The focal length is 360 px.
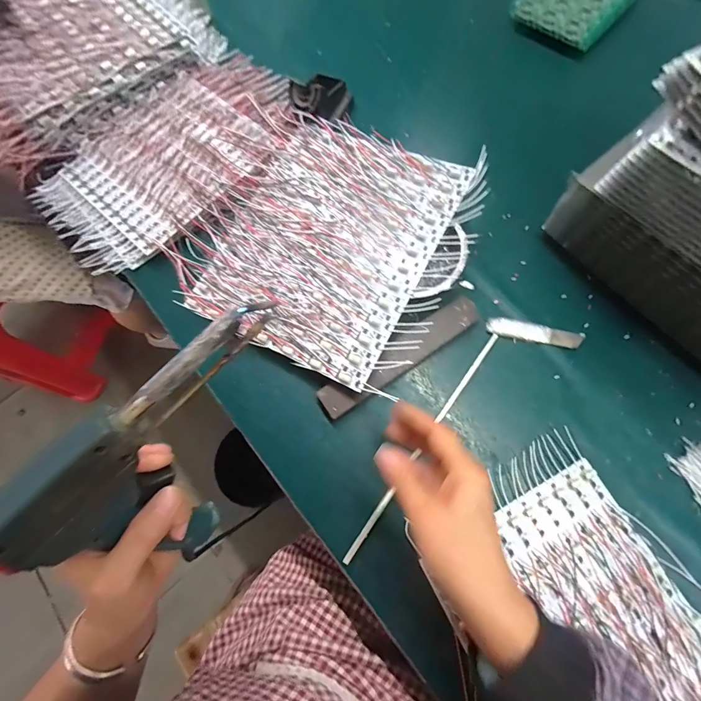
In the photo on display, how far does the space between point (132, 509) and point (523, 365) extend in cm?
38.1

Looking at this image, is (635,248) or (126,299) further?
(126,299)

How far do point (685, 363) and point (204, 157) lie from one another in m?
0.619

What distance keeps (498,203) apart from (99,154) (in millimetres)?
530

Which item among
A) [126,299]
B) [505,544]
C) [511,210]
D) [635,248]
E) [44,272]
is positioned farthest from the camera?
[126,299]

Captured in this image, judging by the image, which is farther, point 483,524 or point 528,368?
point 528,368

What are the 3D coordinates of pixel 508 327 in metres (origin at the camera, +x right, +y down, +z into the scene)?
(0.178, -0.026, 0.406)

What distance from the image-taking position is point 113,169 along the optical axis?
1.536 feet

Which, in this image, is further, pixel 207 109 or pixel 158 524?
pixel 207 109

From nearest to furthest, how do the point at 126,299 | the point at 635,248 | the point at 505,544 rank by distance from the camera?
the point at 505,544 < the point at 635,248 < the point at 126,299

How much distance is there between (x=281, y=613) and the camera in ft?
1.371

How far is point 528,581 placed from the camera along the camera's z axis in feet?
1.071

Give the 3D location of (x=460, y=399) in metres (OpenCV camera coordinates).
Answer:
(0.118, 0.052, 0.386)

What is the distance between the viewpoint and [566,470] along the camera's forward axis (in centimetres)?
36.0

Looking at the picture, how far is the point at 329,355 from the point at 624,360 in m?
0.324

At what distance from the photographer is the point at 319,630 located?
407 mm

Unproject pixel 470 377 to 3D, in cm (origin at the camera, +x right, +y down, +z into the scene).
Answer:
(13.0, 2.9, 39.0)

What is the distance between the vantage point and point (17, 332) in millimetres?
1144

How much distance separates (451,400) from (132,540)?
29.7cm

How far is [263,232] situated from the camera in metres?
0.432

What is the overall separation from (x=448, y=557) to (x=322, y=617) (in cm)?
27.2

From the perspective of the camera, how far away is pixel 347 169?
43.8 centimetres

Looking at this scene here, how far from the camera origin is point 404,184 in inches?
16.54
